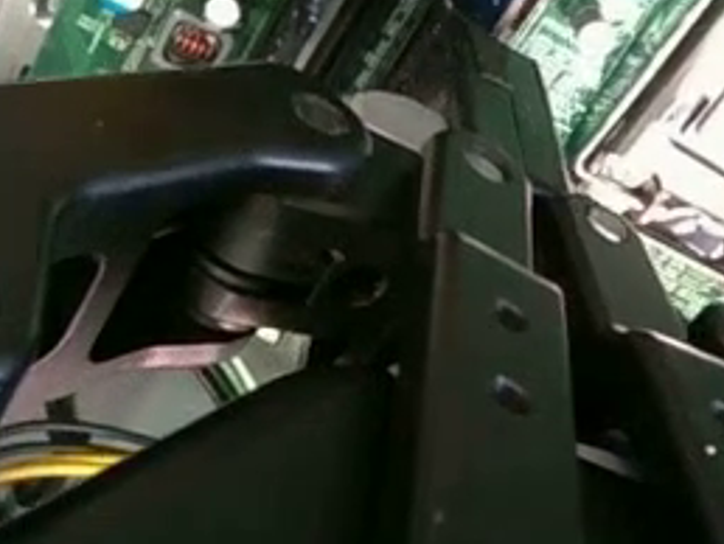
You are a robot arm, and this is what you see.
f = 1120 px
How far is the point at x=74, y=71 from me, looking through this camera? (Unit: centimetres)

19.1 centimetres, roughly.

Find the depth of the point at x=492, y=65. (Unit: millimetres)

Its depth is about 155 millimetres.

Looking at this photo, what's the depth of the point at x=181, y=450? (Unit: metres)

Maybe 0.079 metres.

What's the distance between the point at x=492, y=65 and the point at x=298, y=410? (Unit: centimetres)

I get 8.2 centimetres.

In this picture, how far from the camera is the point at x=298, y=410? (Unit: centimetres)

It's roughly 8.6 centimetres from the lens.

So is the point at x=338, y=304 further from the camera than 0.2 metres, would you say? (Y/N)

N

